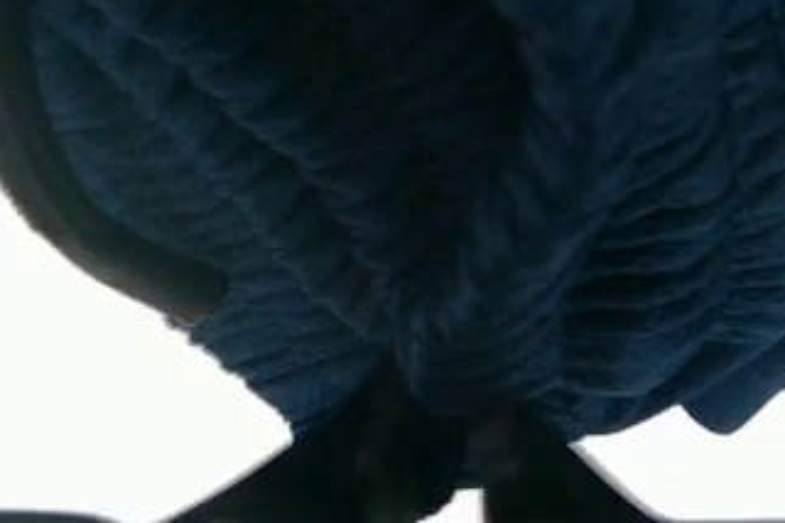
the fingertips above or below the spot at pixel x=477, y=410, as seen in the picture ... above
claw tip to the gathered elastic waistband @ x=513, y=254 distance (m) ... 0.06
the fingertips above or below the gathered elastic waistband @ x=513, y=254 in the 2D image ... below
